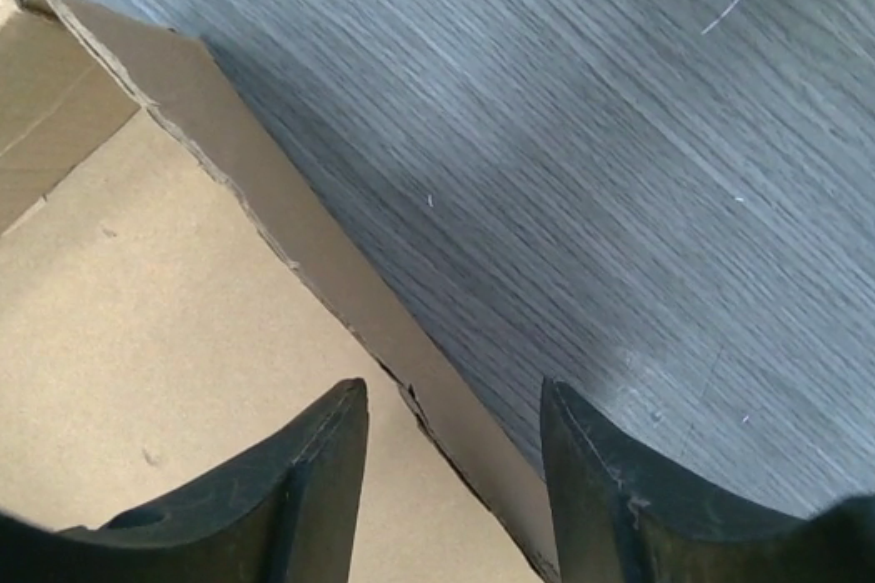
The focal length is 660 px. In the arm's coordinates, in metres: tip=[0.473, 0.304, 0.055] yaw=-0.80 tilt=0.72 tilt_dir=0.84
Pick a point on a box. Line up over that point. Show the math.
Box: at (150, 287)
Spot straight below the gripper: (451, 376)
Gap right in the picture: about -0.089 m
Gap up in the picture: about 0.018 m
Picture right, in the arm's axes = (cos(yaw), sin(yaw)) = (cos(-0.80), sin(-0.80)) = (0.697, -0.717)
Picture up, in the arm's axes = (-sin(yaw), cos(yaw)) = (0.717, 0.697)
Move = gap right * picture right + gap up * picture up = -0.089 * (0.697, -0.717) + 0.018 * (0.717, 0.697) = (-0.049, 0.076) m
Target = tip + move = (0.473, 0.304) + (-0.049, 0.076) = (0.424, 0.380) m
Distance to move = sqrt((-0.049)^2 + 0.076^2) = 0.090 m
Lined up before moving (within 0.02 m)? 0.090 >= 0.02, so no
